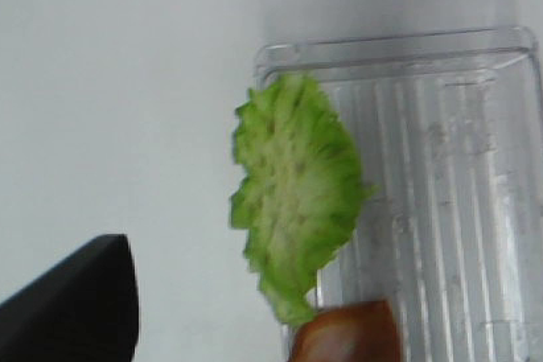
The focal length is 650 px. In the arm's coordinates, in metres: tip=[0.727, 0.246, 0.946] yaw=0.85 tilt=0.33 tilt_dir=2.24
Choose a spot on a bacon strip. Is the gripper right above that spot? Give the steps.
Bacon strip: at (345, 353)
Going straight down, the gripper lands at: (313, 150)
Gap right in the image ≈ 0.019 m
Gap up in the image ≈ -0.105 m
Image right, in the arm's axes = (cos(yaw), sin(yaw)) = (cos(0.85), sin(0.85)) = (0.660, 0.751)
Image up, in the arm's axes = (-sin(yaw), cos(yaw)) = (-0.751, 0.660)
Move = gap right × image right + gap up × image up = 0.019 × (0.660, 0.751) + (-0.105) × (-0.751, 0.660) = (0.091, -0.055) m
Goal = tip + move = (0.727, 0.246) + (0.091, -0.055) = (0.818, 0.191) m
Distance to move = √(0.091² + (-0.055)²) = 0.106 m
Lined up (within 0.02 m)? 0.106 ≥ 0.02, so no
